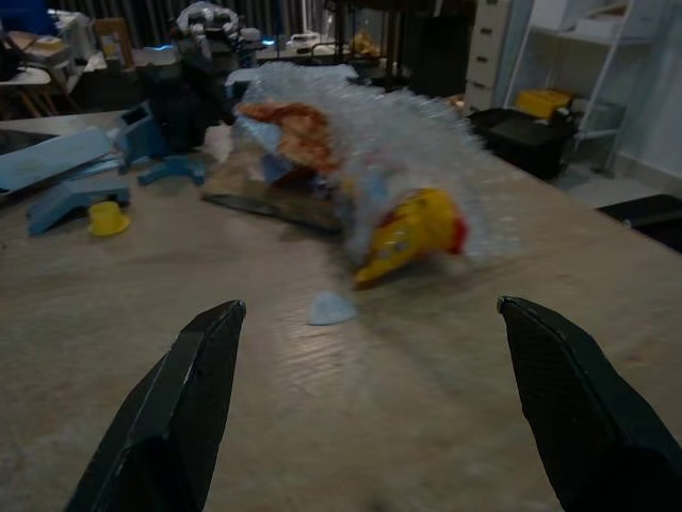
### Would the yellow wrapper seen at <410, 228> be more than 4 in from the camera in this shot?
Yes

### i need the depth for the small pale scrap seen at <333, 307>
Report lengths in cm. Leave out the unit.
25.3

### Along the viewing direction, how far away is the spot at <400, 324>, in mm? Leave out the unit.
241

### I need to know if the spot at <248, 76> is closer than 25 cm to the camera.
No

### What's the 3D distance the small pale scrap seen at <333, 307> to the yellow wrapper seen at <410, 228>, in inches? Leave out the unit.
2.5

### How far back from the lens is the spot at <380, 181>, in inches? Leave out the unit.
10.2

